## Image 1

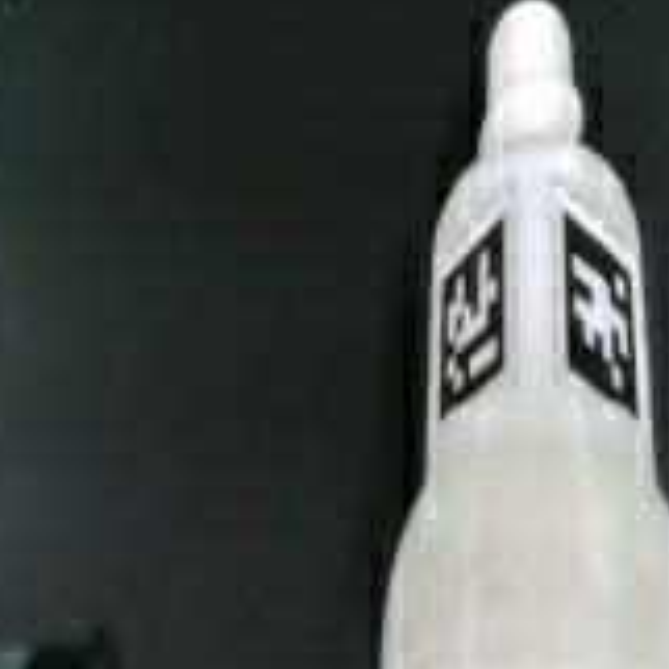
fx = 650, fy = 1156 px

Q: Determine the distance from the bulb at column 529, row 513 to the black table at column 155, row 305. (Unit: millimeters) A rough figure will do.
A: Roughly 122 millimetres.
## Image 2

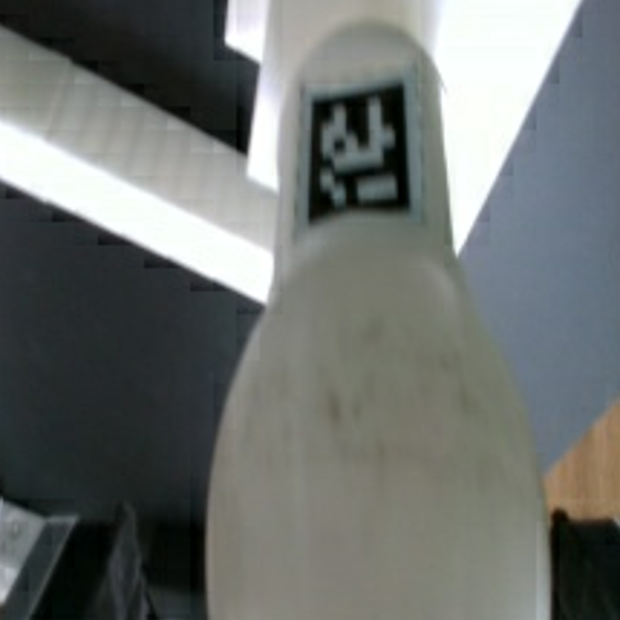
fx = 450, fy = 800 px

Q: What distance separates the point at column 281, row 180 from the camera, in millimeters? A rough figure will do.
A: Close to 101 millimetres.
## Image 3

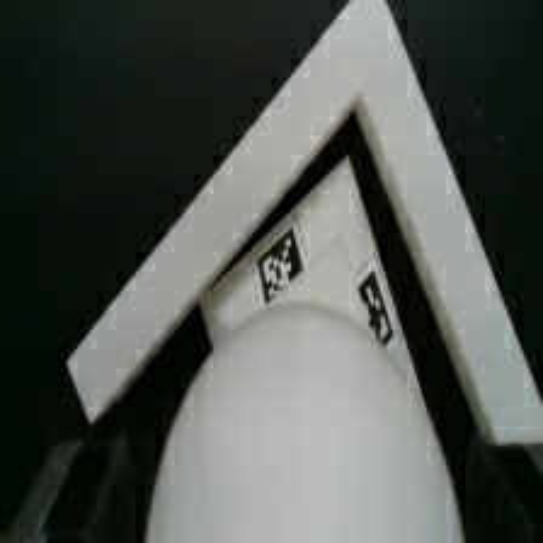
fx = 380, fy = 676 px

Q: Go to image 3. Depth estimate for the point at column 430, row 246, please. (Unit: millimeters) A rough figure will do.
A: I'd say 160 millimetres.
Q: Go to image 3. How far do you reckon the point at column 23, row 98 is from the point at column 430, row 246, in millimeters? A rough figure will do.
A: Estimated: 212 millimetres.
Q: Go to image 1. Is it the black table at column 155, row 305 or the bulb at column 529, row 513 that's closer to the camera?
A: The bulb sits closer.
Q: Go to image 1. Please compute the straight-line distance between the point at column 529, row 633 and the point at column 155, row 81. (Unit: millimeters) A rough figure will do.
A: It's about 155 millimetres.
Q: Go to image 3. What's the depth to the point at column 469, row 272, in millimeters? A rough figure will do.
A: It's roughly 159 millimetres from the lens.
